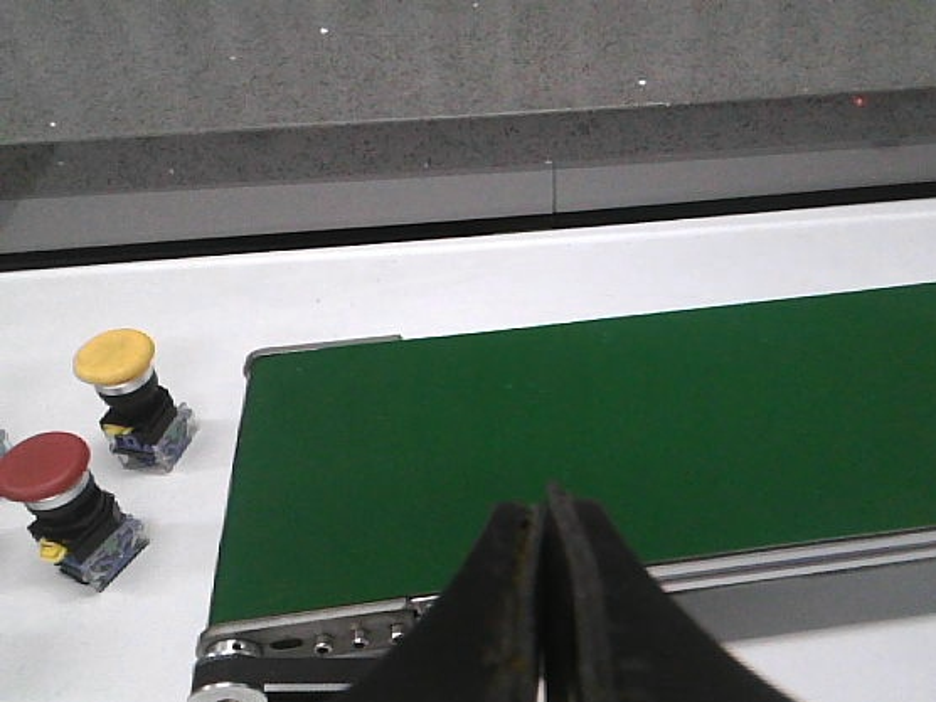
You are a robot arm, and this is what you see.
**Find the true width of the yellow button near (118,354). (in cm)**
Approximately 3.8 cm

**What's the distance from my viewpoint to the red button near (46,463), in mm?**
Approximately 364 mm

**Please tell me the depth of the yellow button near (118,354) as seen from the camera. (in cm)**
Approximately 41.5 cm

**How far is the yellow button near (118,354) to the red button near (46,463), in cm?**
Approximately 7.1 cm

